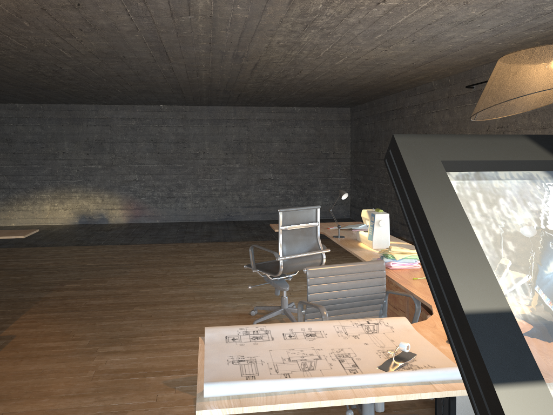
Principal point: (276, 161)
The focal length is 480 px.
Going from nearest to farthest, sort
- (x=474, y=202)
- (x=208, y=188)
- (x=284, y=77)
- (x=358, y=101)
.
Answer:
(x=284, y=77) → (x=358, y=101) → (x=208, y=188) → (x=474, y=202)

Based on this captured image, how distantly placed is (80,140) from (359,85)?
630 cm

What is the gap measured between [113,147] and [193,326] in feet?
23.7

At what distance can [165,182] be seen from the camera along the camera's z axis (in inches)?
417

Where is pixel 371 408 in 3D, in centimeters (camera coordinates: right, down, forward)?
(47, 122, 236)

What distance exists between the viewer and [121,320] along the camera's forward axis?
164 inches

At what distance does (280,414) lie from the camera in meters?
2.66

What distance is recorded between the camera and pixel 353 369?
159cm

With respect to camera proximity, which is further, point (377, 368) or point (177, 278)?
point (177, 278)

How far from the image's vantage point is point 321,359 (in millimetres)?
1667

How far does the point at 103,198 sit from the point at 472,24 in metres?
8.66

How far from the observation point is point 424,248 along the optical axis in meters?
0.22

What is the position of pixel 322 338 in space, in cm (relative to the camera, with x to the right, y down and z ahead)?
(18, 69, 185)

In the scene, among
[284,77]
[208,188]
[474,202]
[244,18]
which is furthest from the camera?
[474,202]

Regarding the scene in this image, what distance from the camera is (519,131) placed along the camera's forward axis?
5123 millimetres

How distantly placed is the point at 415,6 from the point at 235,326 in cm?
262

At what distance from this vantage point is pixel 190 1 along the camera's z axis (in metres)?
3.33

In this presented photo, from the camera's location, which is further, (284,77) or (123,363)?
(284,77)

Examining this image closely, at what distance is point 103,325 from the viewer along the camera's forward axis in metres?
4.05

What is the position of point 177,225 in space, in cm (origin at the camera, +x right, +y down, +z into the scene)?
(-210, 137, 1014)

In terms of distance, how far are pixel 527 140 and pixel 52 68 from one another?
651 centimetres

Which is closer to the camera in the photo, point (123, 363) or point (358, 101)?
point (123, 363)

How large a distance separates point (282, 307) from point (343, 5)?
250cm
